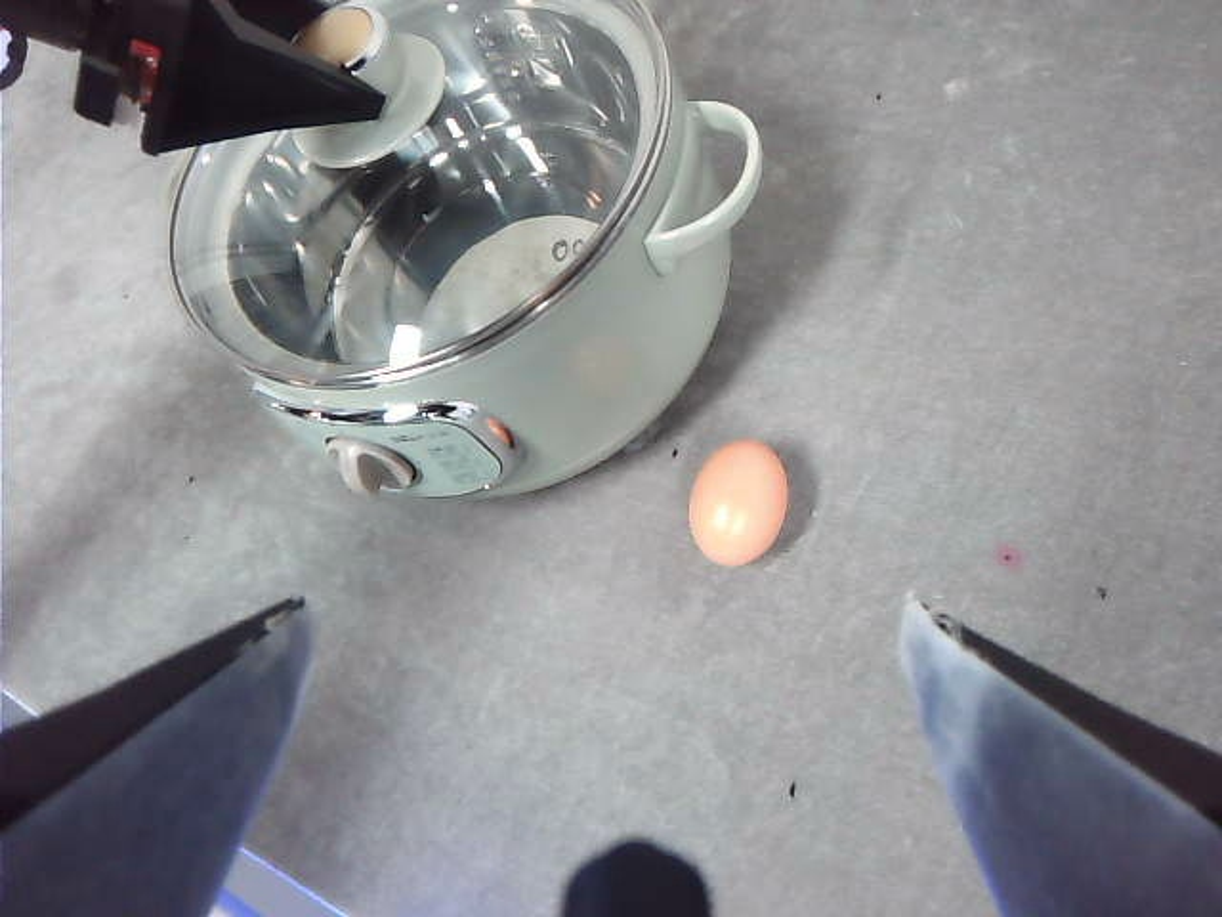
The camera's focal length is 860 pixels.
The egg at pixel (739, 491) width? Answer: 4.2 cm
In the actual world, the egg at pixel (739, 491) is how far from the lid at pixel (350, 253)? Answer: 25.0 cm
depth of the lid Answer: 46.2 cm
